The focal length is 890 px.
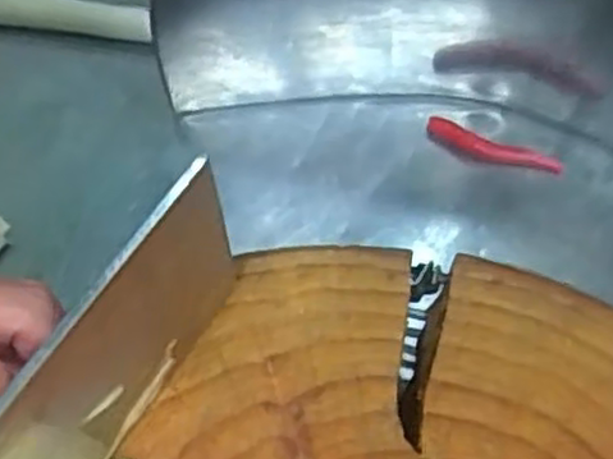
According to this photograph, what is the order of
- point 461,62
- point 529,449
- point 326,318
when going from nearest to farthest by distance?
point 529,449 → point 326,318 → point 461,62

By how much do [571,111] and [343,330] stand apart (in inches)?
9.61

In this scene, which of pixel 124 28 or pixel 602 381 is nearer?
pixel 602 381

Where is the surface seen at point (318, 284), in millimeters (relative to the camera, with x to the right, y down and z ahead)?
(5, 21, 341)

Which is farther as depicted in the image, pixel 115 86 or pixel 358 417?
pixel 115 86

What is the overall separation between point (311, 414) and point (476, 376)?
62mm

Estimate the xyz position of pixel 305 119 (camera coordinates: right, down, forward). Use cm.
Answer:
(0.0, -6.3, 52.8)

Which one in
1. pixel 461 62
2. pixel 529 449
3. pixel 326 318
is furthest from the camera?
pixel 461 62

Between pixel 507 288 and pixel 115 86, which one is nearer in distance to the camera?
pixel 507 288

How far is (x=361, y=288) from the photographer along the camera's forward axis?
33.8 cm

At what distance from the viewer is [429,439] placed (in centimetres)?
31.3

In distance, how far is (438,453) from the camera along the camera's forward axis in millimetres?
310

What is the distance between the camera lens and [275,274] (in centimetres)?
34.6

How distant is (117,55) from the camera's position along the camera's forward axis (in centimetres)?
55.4

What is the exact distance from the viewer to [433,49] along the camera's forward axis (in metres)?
0.503

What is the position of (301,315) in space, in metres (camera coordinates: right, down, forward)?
(-0.001, 0.033, 0.337)

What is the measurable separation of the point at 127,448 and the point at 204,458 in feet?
0.092

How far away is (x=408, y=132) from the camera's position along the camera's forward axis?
516 millimetres

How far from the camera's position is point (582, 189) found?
48.6cm

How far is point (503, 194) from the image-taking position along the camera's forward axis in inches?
19.42

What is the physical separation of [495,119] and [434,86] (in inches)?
1.58

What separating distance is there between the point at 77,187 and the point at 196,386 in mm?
268

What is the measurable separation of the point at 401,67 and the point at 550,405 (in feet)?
0.835
